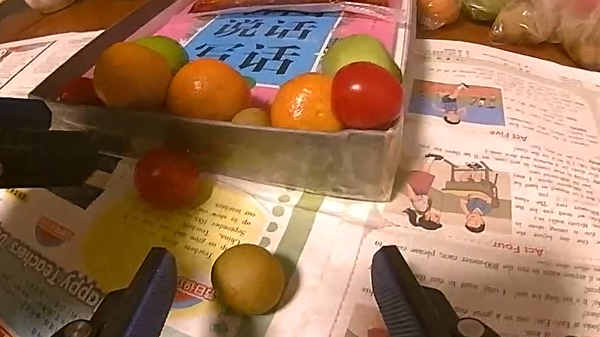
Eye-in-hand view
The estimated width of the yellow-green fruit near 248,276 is 2.6 centimetres.
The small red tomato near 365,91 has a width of 2.8 centimetres.
